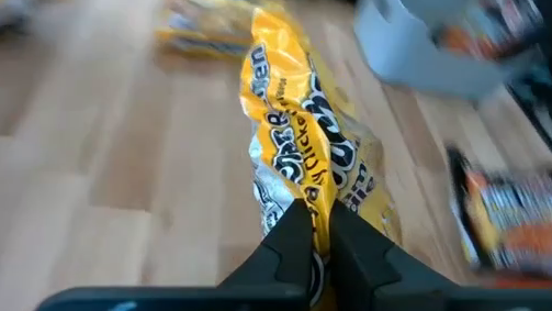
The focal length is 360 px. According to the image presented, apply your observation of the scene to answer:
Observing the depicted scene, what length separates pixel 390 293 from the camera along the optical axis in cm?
5.5

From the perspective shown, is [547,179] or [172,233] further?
[547,179]

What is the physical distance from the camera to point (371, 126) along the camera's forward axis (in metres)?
0.354

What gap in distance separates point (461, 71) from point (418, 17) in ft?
0.406

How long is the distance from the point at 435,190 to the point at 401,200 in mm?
45

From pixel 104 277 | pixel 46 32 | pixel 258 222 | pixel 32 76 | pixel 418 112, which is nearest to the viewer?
pixel 104 277

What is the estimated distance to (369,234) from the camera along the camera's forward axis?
80 millimetres

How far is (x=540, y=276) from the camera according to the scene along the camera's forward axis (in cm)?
25.4

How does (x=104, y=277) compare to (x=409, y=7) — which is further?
(x=409, y=7)

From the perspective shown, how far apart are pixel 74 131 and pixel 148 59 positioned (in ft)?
0.334

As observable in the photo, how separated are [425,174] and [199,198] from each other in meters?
0.213

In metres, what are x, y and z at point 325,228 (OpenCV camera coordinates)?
(0.013, 0.018, 0.090)

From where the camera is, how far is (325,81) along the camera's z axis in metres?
0.122

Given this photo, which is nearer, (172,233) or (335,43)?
(172,233)

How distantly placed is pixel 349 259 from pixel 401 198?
0.814ft

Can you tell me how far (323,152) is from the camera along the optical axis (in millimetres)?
106

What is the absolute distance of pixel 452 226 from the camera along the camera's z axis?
29.8 centimetres

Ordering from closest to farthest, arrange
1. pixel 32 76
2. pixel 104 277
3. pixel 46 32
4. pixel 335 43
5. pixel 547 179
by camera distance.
pixel 104 277 → pixel 32 76 → pixel 46 32 → pixel 547 179 → pixel 335 43

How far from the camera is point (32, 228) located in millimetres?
202

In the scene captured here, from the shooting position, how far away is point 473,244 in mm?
267

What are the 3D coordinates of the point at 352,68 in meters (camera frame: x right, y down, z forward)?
(0.091, -0.102, 0.416)

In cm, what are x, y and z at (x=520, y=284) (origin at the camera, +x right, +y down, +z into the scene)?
(17.7, 9.3, 24.8)

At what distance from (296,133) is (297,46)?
3.5cm
